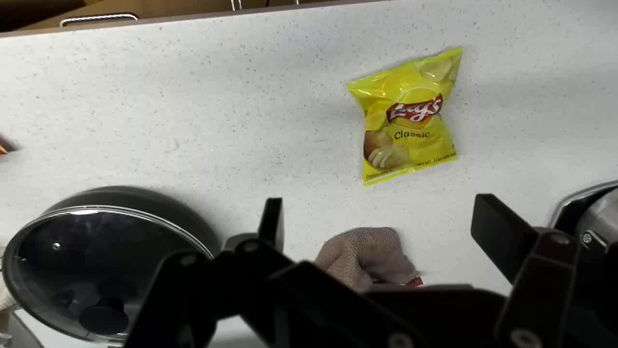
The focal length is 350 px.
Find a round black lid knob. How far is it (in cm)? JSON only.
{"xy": [104, 319], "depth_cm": 44.0}
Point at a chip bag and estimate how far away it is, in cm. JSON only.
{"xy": [402, 94], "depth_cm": 38.4}
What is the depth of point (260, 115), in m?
0.44
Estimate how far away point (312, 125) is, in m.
0.45
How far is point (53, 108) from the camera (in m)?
0.41
